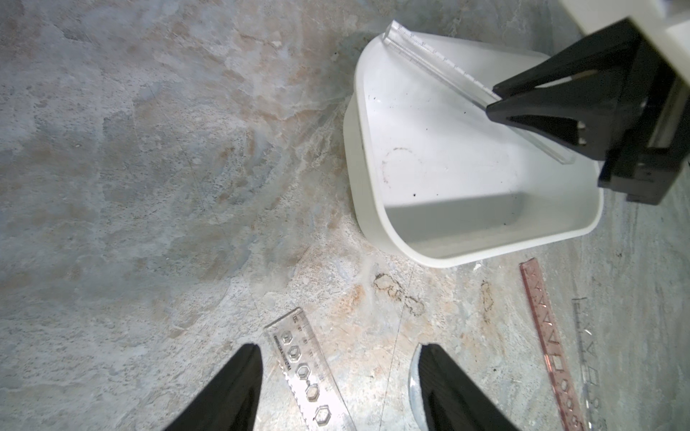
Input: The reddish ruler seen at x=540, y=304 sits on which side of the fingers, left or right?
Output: right
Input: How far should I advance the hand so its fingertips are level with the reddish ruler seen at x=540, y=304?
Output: 14.1 cm
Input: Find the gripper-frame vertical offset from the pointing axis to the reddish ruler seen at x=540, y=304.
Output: down: 11.5 cm
